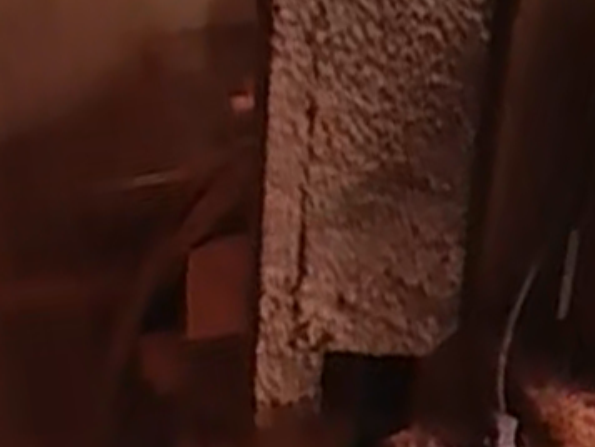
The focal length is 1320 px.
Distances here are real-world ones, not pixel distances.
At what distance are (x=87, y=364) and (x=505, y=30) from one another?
23.51 inches

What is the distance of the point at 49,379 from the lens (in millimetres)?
1235

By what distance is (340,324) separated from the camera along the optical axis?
2.647 ft

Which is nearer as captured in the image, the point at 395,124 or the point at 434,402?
the point at 395,124

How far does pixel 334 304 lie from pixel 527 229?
0.429 feet

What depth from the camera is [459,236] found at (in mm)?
800

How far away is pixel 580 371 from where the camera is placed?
2.508 feet

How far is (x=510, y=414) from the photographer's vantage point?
0.74m

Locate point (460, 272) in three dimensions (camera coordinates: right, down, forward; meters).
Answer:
(0.100, 0.030, 0.805)

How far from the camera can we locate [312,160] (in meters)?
0.77

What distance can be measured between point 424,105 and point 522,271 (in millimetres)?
133

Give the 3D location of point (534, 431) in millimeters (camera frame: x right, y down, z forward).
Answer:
(137, 120, 756)

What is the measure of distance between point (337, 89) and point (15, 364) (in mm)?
565

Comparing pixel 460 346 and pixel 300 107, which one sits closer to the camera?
pixel 300 107

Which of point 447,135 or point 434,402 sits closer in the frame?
point 447,135

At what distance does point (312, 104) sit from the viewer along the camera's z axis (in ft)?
2.45

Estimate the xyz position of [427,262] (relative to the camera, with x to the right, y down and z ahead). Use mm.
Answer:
(79, 24, 801)

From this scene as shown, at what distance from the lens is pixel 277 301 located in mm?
797

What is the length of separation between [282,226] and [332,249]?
0.03 meters

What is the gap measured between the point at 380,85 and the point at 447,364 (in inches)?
7.25

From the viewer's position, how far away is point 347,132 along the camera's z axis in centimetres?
76.7
